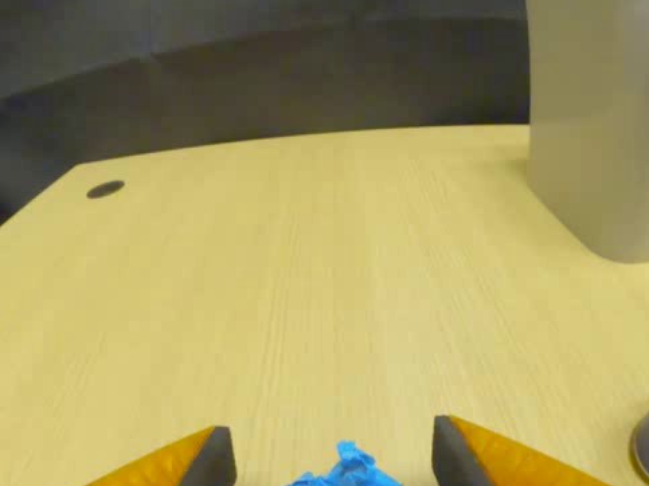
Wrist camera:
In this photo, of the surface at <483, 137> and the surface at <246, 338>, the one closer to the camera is the surface at <246, 338>.
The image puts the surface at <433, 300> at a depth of 11.4 inches.
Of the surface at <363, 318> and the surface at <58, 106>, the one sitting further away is the surface at <58, 106>.
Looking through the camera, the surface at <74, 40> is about 22.4 inches away.
